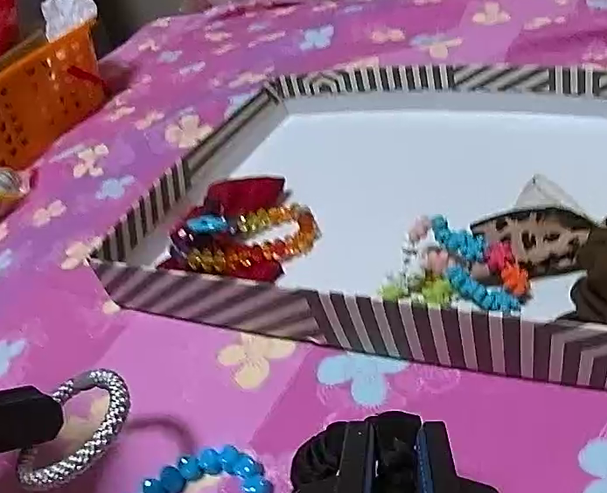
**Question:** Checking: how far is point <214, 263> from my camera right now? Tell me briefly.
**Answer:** 27.5cm, roughly.

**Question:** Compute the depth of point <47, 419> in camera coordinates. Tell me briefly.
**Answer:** 19.1cm from the camera.

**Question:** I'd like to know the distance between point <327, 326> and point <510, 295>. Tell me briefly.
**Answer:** roughly 7.8cm

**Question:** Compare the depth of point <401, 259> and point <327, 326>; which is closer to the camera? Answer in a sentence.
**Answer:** That would be point <327, 326>.

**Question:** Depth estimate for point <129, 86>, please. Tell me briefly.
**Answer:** Roughly 70.7cm.

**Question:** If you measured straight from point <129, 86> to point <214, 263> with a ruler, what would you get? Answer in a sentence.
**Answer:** That's roughly 53.1cm.

